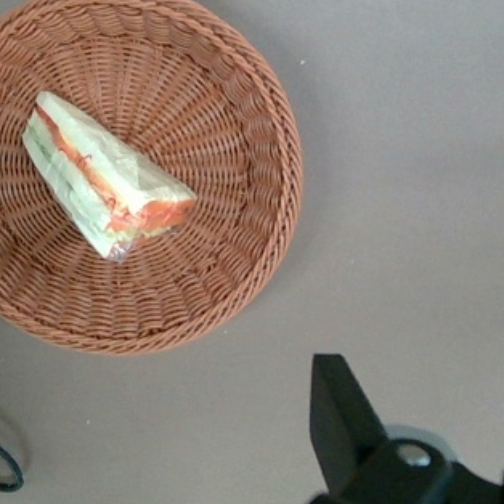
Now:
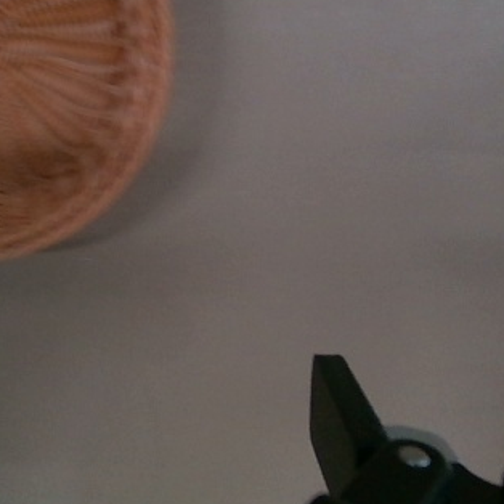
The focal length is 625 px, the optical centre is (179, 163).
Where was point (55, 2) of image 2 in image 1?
[189, 130]
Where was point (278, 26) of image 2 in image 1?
[371, 127]
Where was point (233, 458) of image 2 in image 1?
hidden
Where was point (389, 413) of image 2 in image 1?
[485, 423]
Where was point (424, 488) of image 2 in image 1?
on the gripper
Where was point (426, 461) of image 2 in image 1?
on the gripper
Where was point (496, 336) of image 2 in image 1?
out of view
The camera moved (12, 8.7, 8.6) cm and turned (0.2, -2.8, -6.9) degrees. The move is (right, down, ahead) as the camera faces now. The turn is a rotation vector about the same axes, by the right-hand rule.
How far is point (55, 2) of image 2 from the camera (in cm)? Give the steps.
In image 1: (189, 130)
Lens distortion: small
Corrected for the turn = (189, 130) rotated by (-0.2, 2.8, 6.9) degrees = (223, 135)
Disparity in x = 223 − 55 = 168 px
Pixels from centre = 223 − 179 = 44 px
Depth = (focal length × move right − pixels from centre × move ahead) / disparity = (625 × 12 − 44 × 8.6) / 168 = (7500 − 378.4) / 168 = 7121.6 / 168 = 42.4 cm
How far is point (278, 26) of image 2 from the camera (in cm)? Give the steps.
In image 1: (371, 127)
Lens distortion: small
Corrected for the turn = (371, 127) rotated by (-0.2, 2.8, 6.9) degrees = (408, 154)
Disparity in x = 408 − 278 = 130 px
Pixels from centre = 408 − 179 = 229 px
Depth = (focal length × move right − pixels from centre × move ahead) / disparity = (625 × 12 − 229 × 8.6) / 130 = (7500 − 1969.4) / 130 = 5530.6 / 130 = 42.5 cm
